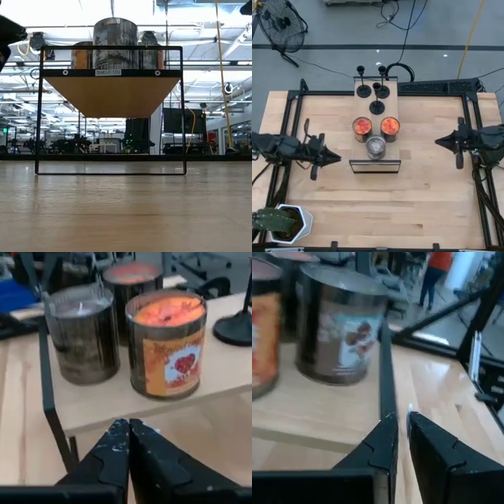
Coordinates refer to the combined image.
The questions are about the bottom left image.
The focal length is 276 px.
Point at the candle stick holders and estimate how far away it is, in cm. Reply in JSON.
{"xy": [243, 328], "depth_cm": 34.3}
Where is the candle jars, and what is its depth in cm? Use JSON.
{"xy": [167, 346], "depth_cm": 24.7}
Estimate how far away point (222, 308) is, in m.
0.424
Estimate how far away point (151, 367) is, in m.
0.267
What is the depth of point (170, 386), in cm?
27.7
